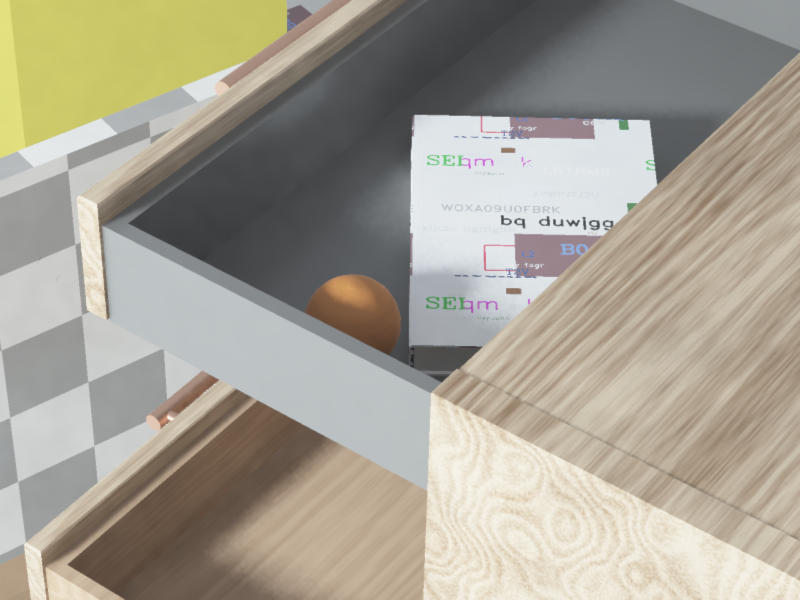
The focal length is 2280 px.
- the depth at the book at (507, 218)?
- approx. 106.9 cm
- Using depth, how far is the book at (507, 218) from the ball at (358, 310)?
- approx. 11.7 cm
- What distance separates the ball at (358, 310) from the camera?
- approx. 98.5 cm
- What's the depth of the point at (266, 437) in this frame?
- approx. 132.8 cm
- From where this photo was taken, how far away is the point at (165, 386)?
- approx. 158.8 cm
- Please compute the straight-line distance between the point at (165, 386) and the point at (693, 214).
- approx. 69.1 cm
